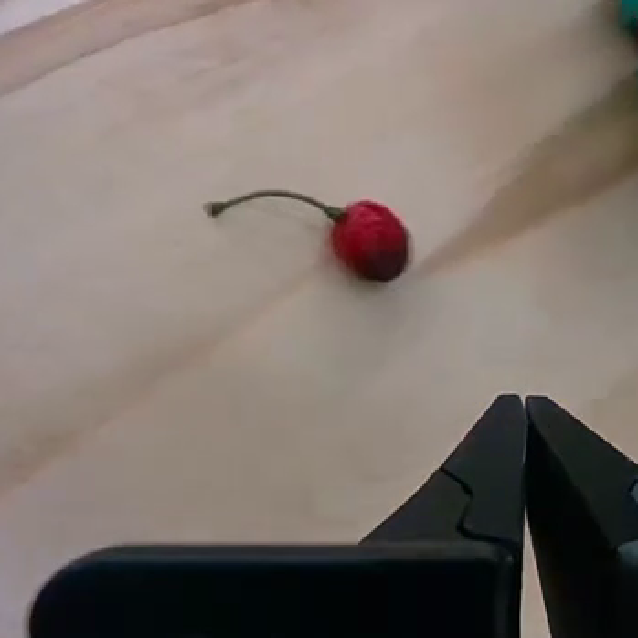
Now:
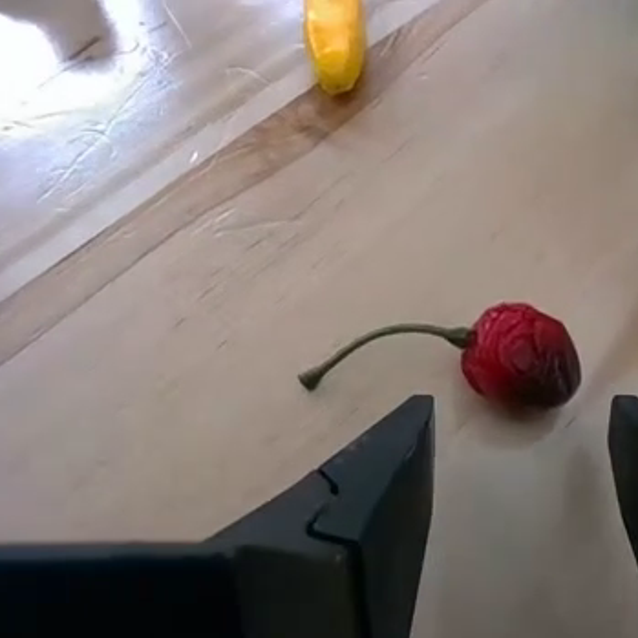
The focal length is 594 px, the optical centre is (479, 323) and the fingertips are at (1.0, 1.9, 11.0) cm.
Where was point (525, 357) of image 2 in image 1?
[374, 246]
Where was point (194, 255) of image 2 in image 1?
[131, 70]
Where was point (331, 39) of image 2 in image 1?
out of view
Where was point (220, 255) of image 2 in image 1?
[154, 77]
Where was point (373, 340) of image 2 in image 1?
[271, 196]
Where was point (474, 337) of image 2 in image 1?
[344, 218]
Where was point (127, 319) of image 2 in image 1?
[66, 111]
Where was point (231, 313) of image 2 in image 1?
[158, 133]
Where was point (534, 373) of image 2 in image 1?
[375, 258]
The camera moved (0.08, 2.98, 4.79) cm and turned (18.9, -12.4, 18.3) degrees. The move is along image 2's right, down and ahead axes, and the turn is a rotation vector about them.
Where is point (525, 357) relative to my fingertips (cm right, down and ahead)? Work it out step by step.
Same point in image 1: (374, 246)
Lens distortion: small
Without the rotation = (374, 246) rotated by (-18.9, 12.4, -18.3) degrees = (515, 458)
Shift in y = 458 - 357 = 101 px
Pixels from centre = 458 - 323 = 135 px
Depth = (focal length * move down - pixels from centre * move ahead) / shift = (594 * 2.98 - 135 * 4.79) / 101 = (1770.12 - 646.65) / 101 = 1123.47 / 101 = 11.1 cm
Right of the camera = (x - centre x) * depth / focal length = (525 - 479) * 11.1 / 594 = 0.9 cm
Down from the camera = (y - centre y) * depth / focal length = (357 - 323) * 11.1 / 594 = 0.6 cm
From the fingertips = (right, down, depth) - fingertips = (0.9, 0.6, 11.1) - (1.0, 1.9, 11.0) = (-0.1, -1.3, 0.1) cm
Would the fingertips close on that exact spot? maybe
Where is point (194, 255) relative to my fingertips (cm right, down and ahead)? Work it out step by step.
Same point in image 1: (131, 70)
Lens distortion: small
Without the rotation = (131, 70) rotated by (-18.9, 12.4, -18.3) degrees = (275, 374)
Shift in y = 374 - 255 = 119 px
Pixels from centre = 374 - 323 = 51 px
Depth = (focal length * move down - pixels from centre * move ahead) / shift = (594 * 2.98 - 51 * 4.79) / 119 = (1770.12 - 244.29) / 119 = 1525.83 / 119 = 12.8 cm
Right of the camera = (x - centre x) * depth / focal length = (194 - 479) * 12.8 / 594 = -6.1 cm
Down from the camera = (y - centre y) * depth / focal length = (255 - 323) * 12.8 / 594 = -1.5 cm
From the fingertips = (right, down, depth) - fingertips = (-6.1, -1.5, 12.8) - (1.0, 1.9, 11.0) = (-7.1, -3.4, 1.8) cm
Would the fingertips close on that exact spot? no
